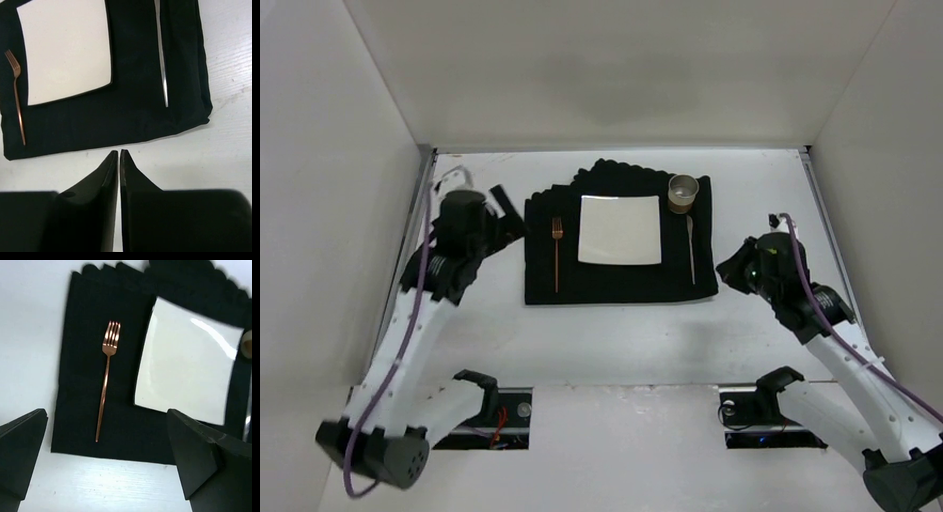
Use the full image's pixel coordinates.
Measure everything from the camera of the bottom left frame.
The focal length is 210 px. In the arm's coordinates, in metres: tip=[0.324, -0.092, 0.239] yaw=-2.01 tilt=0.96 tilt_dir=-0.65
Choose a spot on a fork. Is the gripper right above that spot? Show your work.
Fork: pixel (105, 386)
Going straight down, the gripper lands at: (78, 403)
Error right in the image ≈ 0.049 m
Error up in the image ≈ 0.030 m
Image right, in the arm's axes = (cos(yaw), sin(yaw)) = (cos(-2.01), sin(-2.01)) = (-0.425, -0.905)
Image up, in the arm's axes = (-sin(yaw), cos(yaw)) = (0.905, -0.425)
Move = error right × image right + error up × image up = 0.049 × (-0.425, -0.905) + 0.030 × (0.905, -0.425) = (0.006, -0.057) m
New position = tip + move = (0.324, -0.092) + (0.006, -0.057) = (0.330, -0.149) m
Distance to move = √(0.006² + (-0.057)²) = 0.057 m
Lined up (within 0.02 m)? 0.057 ≥ 0.02, so no
